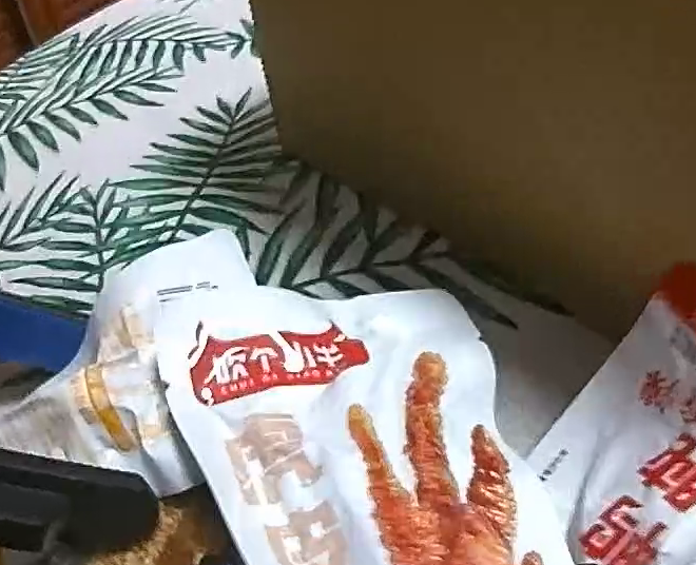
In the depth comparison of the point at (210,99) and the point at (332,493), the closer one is the point at (332,493).
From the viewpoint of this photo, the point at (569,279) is 0.17m away.
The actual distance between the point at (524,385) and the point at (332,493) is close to 0.06m.
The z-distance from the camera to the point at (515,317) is 0.18m.
